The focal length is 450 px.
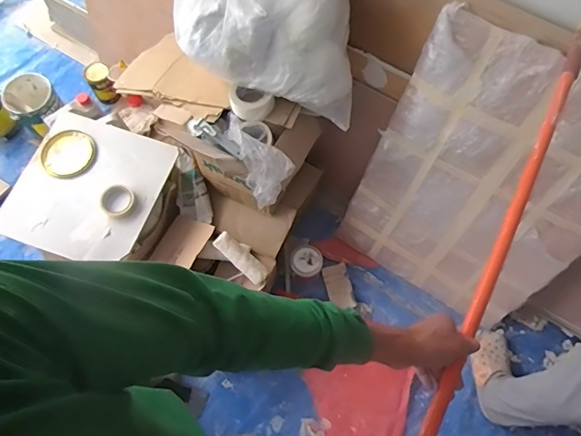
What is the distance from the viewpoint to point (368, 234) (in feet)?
4.997

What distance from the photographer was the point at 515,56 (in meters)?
0.961

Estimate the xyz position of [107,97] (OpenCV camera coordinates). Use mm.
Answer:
(-736, -485, 1812)

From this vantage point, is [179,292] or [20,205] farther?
[20,205]

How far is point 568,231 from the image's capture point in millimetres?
1140

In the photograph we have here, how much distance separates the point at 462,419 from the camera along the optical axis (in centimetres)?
140.9

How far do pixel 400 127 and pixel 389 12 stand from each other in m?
0.288

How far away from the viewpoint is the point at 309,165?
4.745 feet

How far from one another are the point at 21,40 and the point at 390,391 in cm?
206.3

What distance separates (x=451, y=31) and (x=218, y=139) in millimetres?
599

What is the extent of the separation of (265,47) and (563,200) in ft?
2.638

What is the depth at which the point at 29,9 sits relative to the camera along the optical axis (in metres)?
2.015

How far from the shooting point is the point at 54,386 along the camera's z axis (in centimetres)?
23.1

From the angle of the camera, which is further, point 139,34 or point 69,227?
point 139,34

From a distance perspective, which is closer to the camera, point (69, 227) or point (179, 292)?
point (179, 292)

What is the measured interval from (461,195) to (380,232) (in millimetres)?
324

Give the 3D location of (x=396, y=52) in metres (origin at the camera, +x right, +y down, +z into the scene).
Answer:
(0.282, -0.442, 1.200)

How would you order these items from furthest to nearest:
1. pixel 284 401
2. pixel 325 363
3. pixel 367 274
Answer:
pixel 367 274 → pixel 284 401 → pixel 325 363

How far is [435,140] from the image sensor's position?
3.831 ft

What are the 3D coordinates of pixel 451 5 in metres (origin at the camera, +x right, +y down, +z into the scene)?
(0.350, -0.462, 0.976)

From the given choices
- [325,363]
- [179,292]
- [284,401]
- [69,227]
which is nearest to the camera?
[179,292]

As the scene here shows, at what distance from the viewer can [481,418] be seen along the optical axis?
1407 mm

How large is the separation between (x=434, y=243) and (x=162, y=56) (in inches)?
41.02
